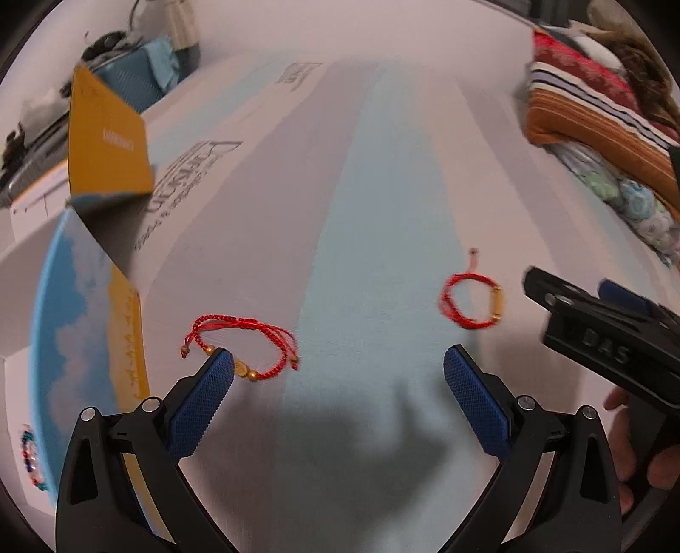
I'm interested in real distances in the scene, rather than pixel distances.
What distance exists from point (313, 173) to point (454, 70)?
0.888 meters

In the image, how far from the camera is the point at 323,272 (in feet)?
0.734

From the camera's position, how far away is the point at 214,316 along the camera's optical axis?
0.184 metres

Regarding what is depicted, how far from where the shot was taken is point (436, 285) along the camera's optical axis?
0.222m

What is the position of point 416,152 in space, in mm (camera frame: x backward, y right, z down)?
(-378, 128, -208)

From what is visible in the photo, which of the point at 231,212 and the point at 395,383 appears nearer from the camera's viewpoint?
the point at 395,383

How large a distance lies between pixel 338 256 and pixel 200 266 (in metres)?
0.130

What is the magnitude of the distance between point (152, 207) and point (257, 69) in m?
0.709

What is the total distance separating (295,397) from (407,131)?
474mm

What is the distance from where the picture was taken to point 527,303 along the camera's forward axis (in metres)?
0.214

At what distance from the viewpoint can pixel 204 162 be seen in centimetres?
33.8

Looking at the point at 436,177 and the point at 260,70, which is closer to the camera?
the point at 436,177

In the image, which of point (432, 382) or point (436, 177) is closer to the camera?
point (432, 382)

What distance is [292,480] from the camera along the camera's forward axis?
130 mm

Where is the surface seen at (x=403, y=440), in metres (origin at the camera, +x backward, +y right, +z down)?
(-0.149, 0.045, 0.109)

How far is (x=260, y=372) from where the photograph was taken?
6.65 inches

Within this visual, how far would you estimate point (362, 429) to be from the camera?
153mm

